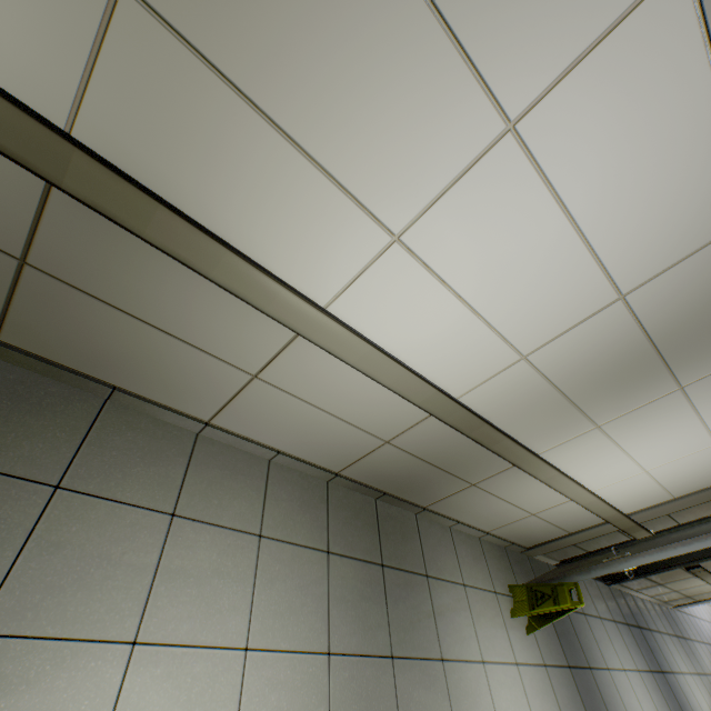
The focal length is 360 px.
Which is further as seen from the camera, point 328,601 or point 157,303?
point 328,601

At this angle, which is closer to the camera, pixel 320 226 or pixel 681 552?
pixel 320 226

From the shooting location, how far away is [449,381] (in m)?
1.97

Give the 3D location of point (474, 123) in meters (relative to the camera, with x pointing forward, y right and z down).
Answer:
(1.12, 0.38, -0.73)

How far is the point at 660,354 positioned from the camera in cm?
193

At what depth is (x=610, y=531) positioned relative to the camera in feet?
12.3

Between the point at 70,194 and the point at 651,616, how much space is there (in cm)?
905

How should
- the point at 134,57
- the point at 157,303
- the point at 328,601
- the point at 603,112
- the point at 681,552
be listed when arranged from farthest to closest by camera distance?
the point at 681,552 > the point at 328,601 > the point at 157,303 > the point at 603,112 > the point at 134,57

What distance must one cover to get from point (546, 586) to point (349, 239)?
3671 millimetres

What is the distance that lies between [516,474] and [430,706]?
1.56 m

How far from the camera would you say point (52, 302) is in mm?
1471

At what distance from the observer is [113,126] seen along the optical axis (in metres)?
1.07

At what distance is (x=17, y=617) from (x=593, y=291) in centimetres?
258

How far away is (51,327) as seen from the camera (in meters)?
1.55

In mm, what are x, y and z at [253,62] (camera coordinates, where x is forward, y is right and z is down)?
(990, -283, -815)

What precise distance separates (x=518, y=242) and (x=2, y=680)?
234 centimetres

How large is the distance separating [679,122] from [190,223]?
1660 mm

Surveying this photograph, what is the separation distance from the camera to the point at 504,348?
1.82 m

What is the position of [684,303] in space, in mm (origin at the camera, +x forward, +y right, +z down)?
(1690, 1566, -246)

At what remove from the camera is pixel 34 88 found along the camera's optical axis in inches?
39.3

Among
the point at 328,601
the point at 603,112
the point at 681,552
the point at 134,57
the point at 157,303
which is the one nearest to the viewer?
the point at 134,57

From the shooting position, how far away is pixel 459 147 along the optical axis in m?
1.17

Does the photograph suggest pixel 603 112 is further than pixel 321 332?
No
